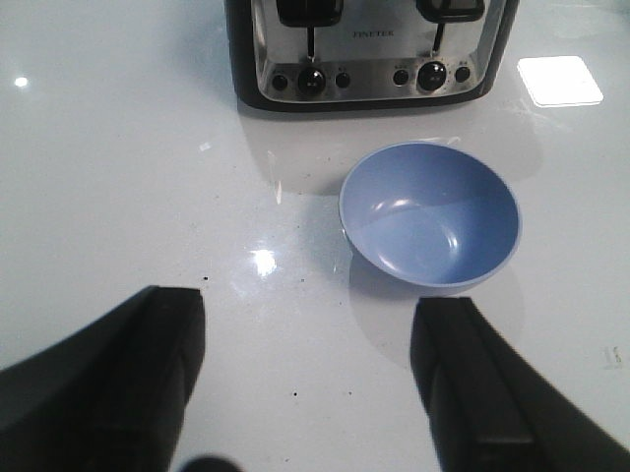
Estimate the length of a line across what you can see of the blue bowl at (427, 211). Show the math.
Actual size: about 13.2 cm
Edges: (343, 186), (517, 244)
Size in the image = sqrt((517 - 343)^2 + (244 - 186)^2) = 183 px
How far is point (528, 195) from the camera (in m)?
0.440
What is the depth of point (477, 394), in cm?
8.0
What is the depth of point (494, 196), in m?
0.385
